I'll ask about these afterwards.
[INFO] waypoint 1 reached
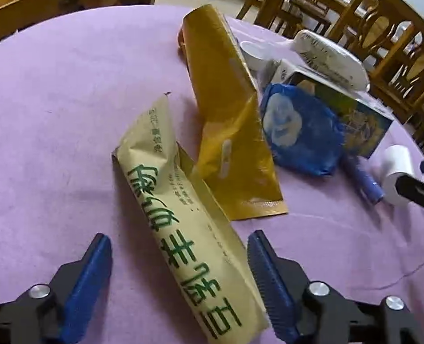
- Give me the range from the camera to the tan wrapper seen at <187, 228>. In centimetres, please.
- 11.8 centimetres
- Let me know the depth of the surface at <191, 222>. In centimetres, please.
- 12.1 centimetres
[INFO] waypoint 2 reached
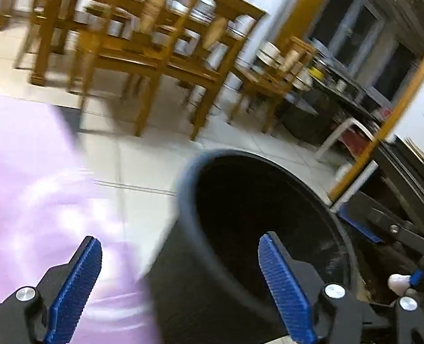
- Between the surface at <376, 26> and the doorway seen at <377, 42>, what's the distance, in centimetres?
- 31.2 centimetres
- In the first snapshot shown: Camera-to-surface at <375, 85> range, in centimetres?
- 144.2 centimetres
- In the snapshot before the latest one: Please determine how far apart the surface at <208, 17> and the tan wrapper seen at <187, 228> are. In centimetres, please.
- 12.3 centimetres
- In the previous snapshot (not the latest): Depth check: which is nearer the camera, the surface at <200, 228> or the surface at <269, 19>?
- The surface at <200, 228>
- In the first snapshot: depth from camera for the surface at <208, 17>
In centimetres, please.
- 14.9 centimetres
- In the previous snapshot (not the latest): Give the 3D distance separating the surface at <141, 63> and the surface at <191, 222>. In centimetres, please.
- 15.9 centimetres
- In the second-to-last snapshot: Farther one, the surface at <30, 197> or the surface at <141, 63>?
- The surface at <141, 63>
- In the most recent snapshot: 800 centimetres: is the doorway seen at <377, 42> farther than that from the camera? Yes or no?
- No
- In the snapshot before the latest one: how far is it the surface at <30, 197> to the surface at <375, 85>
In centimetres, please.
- 182.7 centimetres
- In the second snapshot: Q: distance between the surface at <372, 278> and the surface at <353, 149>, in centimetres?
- 154.6 centimetres
